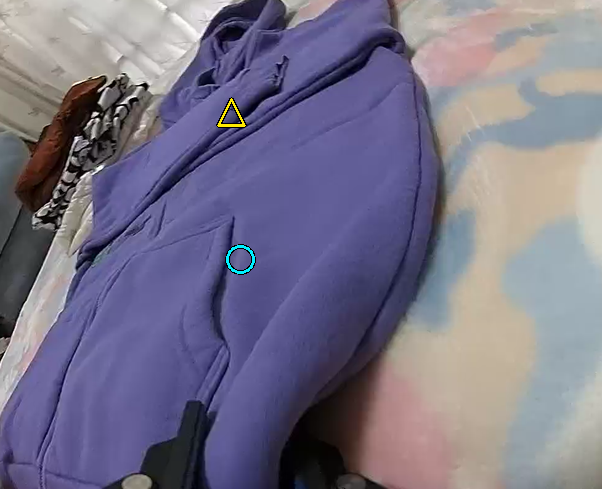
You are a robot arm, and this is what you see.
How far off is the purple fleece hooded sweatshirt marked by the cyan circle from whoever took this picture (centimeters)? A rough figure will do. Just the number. 18
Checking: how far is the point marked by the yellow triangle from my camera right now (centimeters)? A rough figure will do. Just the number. 34
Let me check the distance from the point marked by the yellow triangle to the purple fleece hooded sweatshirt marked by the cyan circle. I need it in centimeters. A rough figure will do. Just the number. 21
